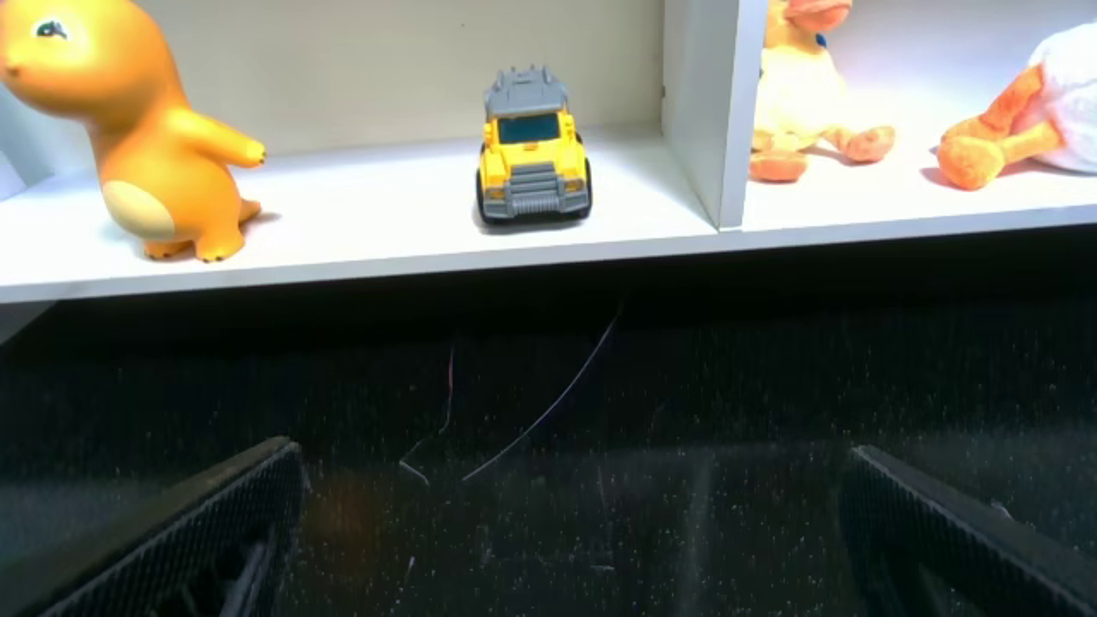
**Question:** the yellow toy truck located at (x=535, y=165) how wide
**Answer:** Approximately 5.0 centimeters

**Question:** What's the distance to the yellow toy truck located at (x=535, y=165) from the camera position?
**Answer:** Approximately 26.6 centimeters

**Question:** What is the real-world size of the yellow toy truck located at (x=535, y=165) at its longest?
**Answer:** Approximately 7.3 centimeters

